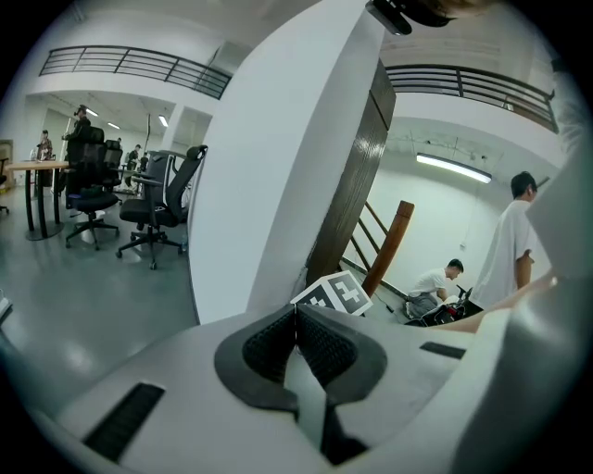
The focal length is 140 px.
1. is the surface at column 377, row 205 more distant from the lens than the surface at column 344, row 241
yes
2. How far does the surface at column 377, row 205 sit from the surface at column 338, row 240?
2760 mm
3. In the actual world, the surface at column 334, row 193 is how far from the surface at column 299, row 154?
95 mm
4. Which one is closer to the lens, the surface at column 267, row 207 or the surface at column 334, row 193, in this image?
the surface at column 267, row 207
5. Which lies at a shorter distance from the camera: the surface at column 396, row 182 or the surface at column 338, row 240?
the surface at column 338, row 240
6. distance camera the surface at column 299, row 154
163 mm
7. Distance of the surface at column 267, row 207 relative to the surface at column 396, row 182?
2981 mm
